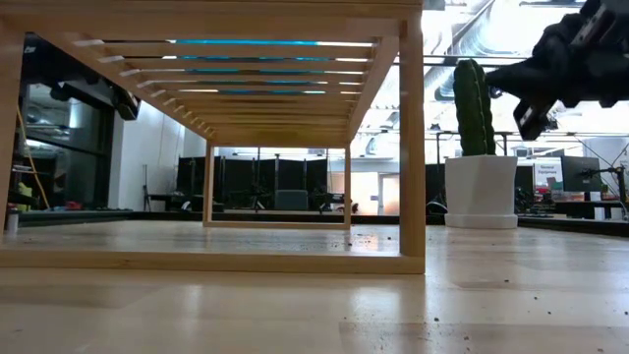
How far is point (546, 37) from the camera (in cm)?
41.6
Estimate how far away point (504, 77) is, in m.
0.379
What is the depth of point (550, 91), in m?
0.393
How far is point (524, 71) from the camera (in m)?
0.374
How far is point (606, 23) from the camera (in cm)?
30.0
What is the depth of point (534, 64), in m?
0.379
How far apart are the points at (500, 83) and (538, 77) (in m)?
0.037
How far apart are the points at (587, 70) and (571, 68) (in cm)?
2.0
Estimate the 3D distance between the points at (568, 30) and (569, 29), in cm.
0.2
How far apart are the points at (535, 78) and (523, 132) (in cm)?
10.9
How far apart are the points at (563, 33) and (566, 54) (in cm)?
6.1
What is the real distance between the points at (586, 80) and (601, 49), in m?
0.044
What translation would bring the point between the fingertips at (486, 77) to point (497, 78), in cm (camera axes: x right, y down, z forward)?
0.8, 0.4, -1.1
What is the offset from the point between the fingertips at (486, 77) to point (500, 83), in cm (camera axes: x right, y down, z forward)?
1.4, 0.9, -0.7
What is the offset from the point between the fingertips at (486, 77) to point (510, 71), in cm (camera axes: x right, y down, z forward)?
2.2, -0.3, -1.3
